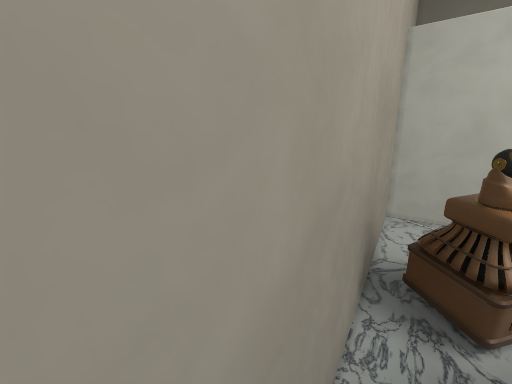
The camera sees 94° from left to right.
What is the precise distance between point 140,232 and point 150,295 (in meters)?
0.066

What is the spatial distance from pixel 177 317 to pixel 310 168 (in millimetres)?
404

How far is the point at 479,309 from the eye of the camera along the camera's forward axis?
122.9 centimetres

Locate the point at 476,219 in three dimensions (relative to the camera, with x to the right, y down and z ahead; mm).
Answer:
(1185, 148, 1284)

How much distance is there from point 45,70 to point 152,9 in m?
0.102

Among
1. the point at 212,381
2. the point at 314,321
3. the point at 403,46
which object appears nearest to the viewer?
the point at 212,381

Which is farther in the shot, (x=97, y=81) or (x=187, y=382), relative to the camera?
(x=187, y=382)

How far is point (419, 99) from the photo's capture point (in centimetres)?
229.9

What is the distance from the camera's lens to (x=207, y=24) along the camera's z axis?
0.248 m

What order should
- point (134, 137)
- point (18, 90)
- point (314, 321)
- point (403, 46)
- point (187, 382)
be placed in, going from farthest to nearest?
point (403, 46)
point (314, 321)
point (187, 382)
point (134, 137)
point (18, 90)

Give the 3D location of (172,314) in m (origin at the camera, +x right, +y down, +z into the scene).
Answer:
(-0.090, 0.132, 0.257)

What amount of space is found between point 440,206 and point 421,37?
1629 mm

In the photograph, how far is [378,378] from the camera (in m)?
1.169

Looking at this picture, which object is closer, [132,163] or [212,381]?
[132,163]

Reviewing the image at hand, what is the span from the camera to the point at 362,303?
5.288 feet

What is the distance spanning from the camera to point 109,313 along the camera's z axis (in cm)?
20.0

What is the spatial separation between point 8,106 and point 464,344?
1.936 m

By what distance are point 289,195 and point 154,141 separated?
1.001ft

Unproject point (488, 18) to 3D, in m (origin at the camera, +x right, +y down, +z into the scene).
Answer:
(1.855, -1.384, 1.907)

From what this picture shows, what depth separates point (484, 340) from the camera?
1222 millimetres

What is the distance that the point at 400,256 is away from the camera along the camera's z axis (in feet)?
6.786

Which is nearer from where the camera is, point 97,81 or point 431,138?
point 97,81

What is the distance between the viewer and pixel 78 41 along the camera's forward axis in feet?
0.523
